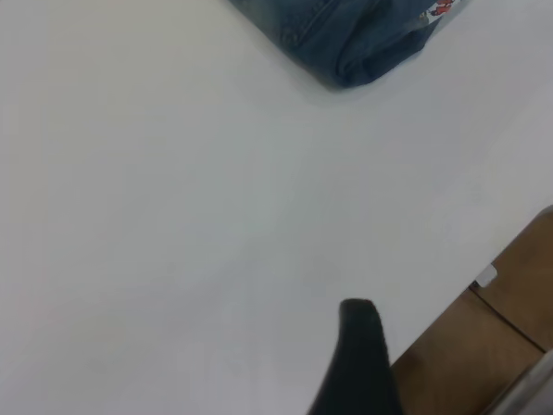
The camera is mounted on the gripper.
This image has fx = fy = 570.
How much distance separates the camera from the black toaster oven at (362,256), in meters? no black toaster oven in this image
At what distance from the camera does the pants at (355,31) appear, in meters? 0.570
